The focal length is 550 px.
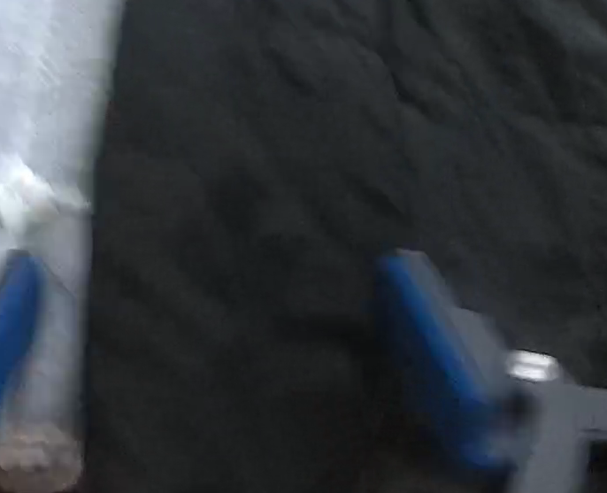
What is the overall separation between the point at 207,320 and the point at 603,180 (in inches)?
6.58

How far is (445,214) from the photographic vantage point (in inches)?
6.02

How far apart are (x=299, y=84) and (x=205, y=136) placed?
2.9cm

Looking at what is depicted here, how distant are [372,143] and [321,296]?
0.043 m

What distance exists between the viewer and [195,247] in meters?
0.120

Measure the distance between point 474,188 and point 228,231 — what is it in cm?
7.9

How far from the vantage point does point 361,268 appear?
137 mm

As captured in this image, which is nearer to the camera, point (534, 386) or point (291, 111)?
point (534, 386)

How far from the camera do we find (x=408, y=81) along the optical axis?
0.491 feet

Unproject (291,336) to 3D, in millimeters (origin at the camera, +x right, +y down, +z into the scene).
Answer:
(-2, 21, 127)

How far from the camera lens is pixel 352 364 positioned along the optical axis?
0.434 ft

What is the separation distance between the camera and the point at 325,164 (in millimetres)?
135

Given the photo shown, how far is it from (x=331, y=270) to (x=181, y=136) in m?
0.048

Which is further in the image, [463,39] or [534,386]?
[463,39]

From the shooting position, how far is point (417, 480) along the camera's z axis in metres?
0.136

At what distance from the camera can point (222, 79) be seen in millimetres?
125

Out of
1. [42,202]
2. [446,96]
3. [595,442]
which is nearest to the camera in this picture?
[595,442]

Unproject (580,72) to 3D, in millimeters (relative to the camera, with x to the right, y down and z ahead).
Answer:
(120, -66, 201)

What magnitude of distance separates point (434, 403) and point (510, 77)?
4.98 inches

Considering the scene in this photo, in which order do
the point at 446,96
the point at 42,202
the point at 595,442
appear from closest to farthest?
the point at 595,442
the point at 42,202
the point at 446,96

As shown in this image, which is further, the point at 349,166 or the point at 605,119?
the point at 605,119

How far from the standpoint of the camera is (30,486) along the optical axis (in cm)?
10.2

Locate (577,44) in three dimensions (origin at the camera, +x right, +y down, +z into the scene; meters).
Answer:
(0.123, -0.079, 0.205)
